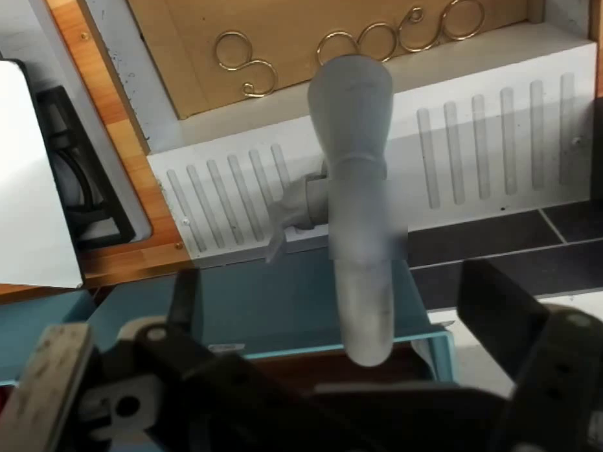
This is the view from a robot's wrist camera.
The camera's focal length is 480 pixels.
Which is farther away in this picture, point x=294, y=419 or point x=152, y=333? Point x=152, y=333
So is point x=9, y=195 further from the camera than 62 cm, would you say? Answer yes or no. No
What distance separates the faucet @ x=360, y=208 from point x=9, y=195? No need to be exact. 31 cm
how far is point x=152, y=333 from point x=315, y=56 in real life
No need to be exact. 38 cm
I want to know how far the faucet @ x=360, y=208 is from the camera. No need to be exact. 17 cm
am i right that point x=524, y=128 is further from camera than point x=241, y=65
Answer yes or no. No
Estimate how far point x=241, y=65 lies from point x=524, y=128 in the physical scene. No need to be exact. 24 cm
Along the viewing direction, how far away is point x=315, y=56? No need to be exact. 43 cm
